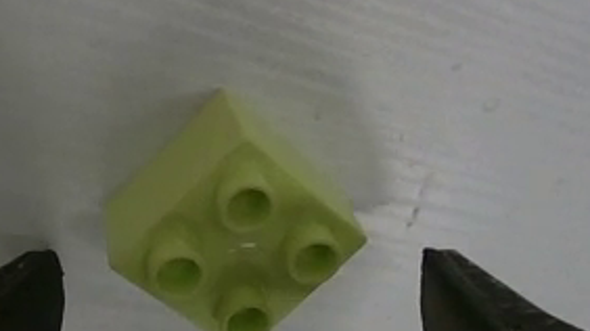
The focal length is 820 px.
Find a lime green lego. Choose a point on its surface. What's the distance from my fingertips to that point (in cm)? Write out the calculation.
Where the fingertips would meet: pixel (235, 266), depth ~ 14.9 cm
Lime green lego: pixel (227, 227), depth ~ 12.9 cm
Forward = object depth - fingertip depth = 12.9 - 14.9 = -2.0 cm
Right of the fingertips ~ -0.1 cm
Down from the fingertips ~ -0.8 cm
Straight-line distance = sqrt(forward**2 + right**2 + down**2) = sqrt((-2.0)**2 + (-0.1)**2 + (-0.8)**2) = 2.2 cm
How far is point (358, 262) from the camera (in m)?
0.166
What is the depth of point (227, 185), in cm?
12.7
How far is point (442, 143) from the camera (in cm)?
15.7
